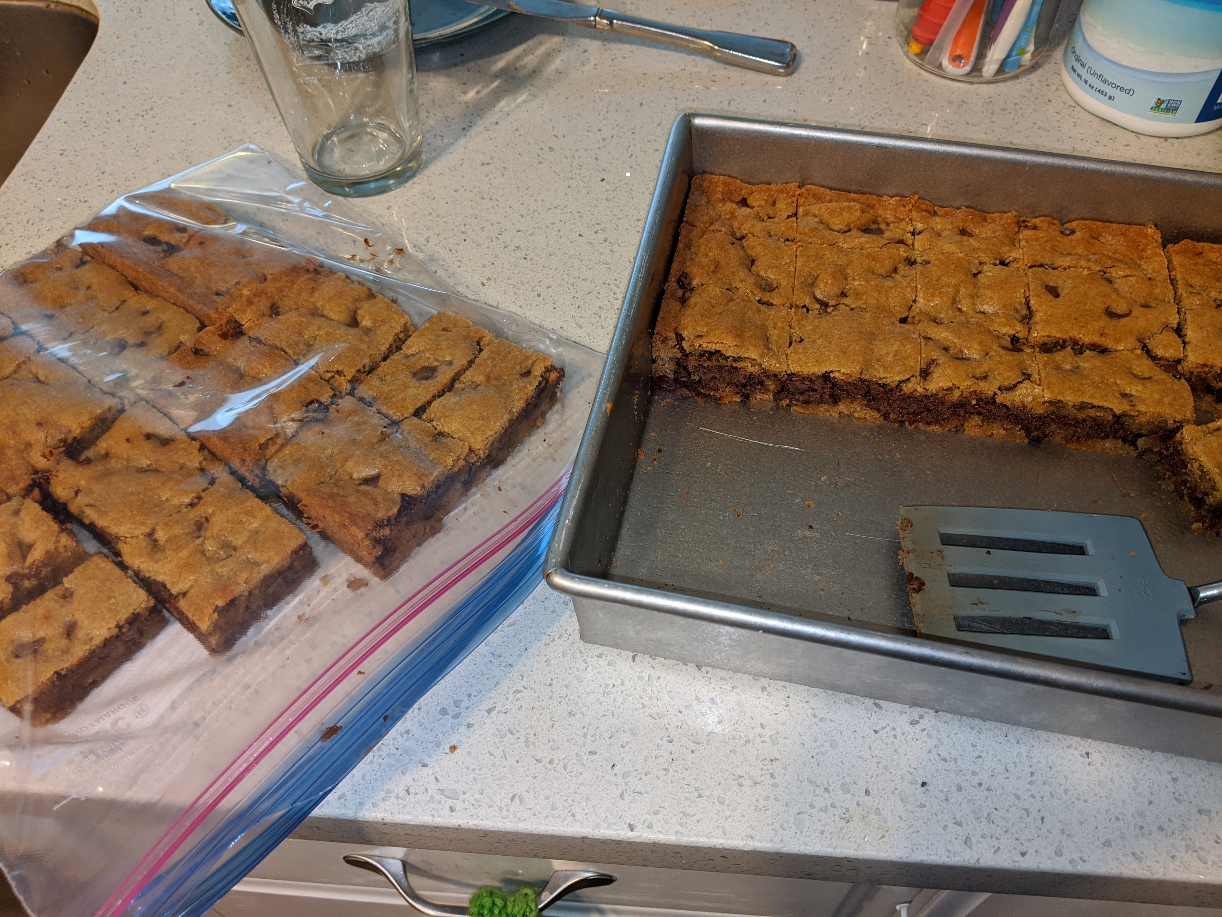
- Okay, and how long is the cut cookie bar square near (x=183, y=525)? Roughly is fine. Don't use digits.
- eight centimetres
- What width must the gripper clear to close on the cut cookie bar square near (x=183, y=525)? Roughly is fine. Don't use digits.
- five centimetres
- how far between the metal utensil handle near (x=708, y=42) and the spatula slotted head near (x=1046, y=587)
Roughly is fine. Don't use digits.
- thirty centimetres
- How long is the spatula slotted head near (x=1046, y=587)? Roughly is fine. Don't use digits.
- ten centimetres
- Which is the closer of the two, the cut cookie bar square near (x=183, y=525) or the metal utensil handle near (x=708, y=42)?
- the cut cookie bar square
